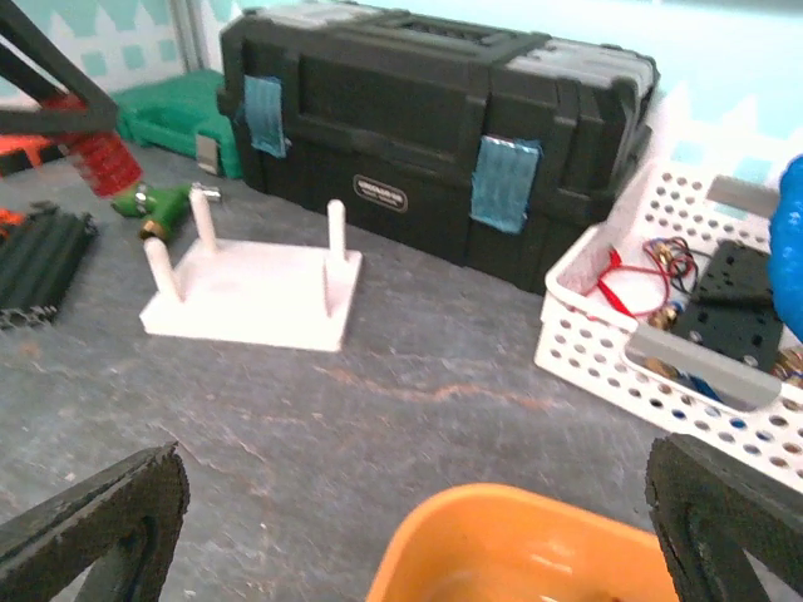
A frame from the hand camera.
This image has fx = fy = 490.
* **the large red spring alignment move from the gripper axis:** 0.158 metres left; 0.025 metres up
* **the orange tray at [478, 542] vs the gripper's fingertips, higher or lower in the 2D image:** lower
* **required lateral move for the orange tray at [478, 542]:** right
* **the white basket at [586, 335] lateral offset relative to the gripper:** 0.121 metres right
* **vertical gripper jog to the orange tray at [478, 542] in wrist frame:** 0.144 metres down
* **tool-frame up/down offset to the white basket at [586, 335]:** 0.096 metres down
